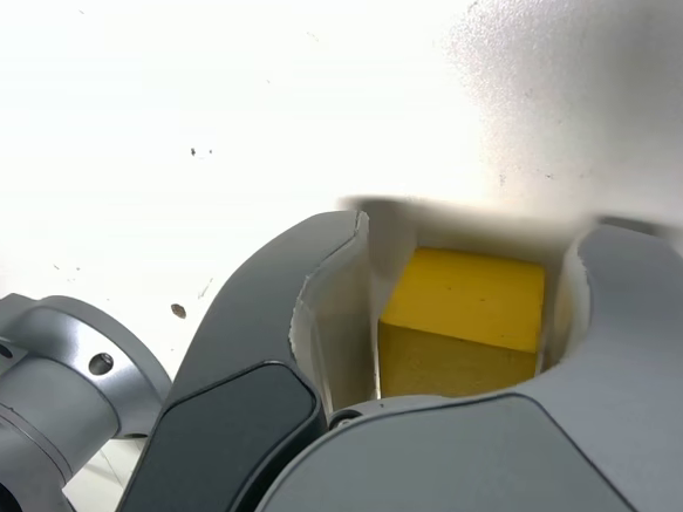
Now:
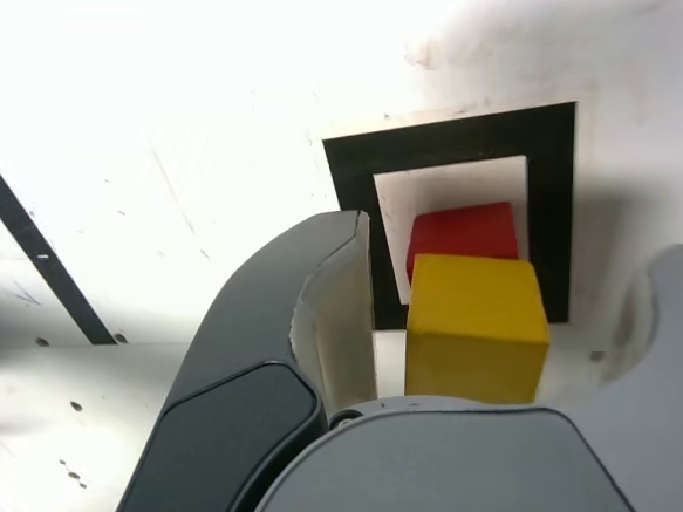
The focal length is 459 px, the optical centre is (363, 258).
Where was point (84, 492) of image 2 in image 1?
out of view
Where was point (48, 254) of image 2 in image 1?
hidden
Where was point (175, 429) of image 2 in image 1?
on the gripper
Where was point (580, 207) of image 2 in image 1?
out of view
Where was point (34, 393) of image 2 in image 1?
hidden
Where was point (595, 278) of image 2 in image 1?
out of view
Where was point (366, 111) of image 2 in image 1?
out of view
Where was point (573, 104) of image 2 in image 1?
out of view
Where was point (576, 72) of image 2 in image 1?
out of view
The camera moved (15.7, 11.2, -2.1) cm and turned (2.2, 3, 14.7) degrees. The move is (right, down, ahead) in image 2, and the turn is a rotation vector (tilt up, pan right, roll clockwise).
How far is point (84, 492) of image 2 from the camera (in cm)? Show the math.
In image 1: out of view, so can't triangulate
Depth by eye: about 42.8 cm
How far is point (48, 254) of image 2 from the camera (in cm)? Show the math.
In image 1: hidden, so can't triangulate
Depth by eye: about 25.5 cm
